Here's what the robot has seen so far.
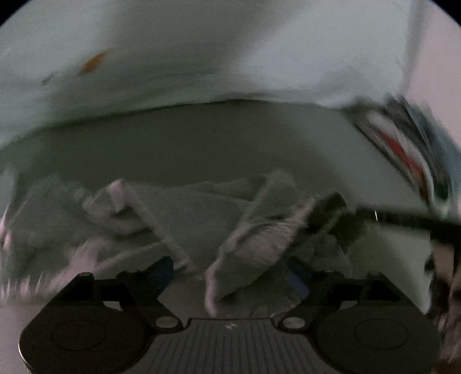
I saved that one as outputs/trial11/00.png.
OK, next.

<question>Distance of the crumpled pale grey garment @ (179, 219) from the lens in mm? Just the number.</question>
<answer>259</answer>
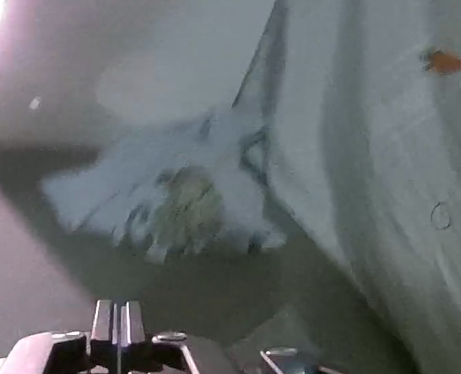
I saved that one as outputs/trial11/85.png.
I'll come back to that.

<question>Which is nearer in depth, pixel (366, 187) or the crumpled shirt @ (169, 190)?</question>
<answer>crumpled shirt @ (169, 190)</answer>
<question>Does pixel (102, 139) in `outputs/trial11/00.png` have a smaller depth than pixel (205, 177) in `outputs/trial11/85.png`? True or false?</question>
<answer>true</answer>
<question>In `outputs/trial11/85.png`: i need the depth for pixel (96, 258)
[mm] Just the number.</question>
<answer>500</answer>
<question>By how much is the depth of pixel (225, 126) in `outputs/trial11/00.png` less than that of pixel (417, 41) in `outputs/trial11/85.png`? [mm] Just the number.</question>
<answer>211</answer>
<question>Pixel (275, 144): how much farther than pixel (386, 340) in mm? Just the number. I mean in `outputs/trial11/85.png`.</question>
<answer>113</answer>
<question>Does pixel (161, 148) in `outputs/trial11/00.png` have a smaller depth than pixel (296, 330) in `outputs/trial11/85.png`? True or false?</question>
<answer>true</answer>
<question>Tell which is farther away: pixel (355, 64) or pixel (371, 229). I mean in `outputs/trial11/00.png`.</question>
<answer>pixel (355, 64)</answer>
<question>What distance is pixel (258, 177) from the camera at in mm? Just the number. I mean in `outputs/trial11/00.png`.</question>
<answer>311</answer>
